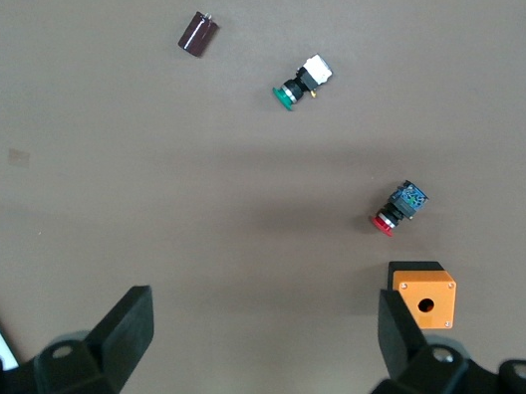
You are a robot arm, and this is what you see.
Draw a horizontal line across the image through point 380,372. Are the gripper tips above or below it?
above

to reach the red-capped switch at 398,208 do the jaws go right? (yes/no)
yes

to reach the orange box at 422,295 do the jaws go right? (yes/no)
yes

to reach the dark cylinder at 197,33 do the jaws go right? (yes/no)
no

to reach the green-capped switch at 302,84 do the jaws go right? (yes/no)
yes

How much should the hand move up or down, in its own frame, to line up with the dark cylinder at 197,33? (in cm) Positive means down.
-18.0

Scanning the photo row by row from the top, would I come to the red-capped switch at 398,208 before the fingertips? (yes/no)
yes

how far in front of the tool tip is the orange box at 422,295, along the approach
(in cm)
33.8

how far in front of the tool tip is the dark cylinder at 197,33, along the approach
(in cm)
36.0

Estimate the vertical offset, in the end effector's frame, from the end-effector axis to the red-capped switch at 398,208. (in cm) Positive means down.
5.5

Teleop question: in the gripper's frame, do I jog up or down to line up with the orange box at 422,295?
down

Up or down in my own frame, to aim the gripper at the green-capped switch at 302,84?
up

